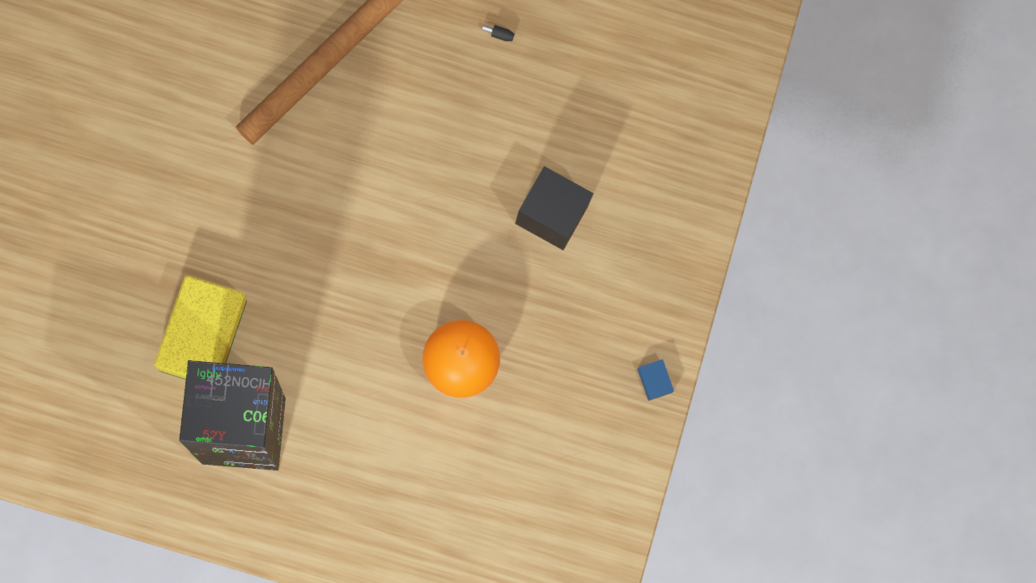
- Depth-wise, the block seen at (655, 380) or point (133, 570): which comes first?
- The block seen at (655, 380) is nearer.
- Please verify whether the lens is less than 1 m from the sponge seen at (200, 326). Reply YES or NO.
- NO.
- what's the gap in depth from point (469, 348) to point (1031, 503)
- by 0.79 m
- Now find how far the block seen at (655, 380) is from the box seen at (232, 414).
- About 0.43 m, straight-line.
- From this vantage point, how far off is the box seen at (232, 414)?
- It's about 1.62 m away.
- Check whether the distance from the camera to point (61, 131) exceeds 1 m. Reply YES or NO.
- YES.
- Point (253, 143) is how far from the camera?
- Depth: 1.85 m.
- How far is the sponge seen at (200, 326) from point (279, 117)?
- roughly 0.22 m
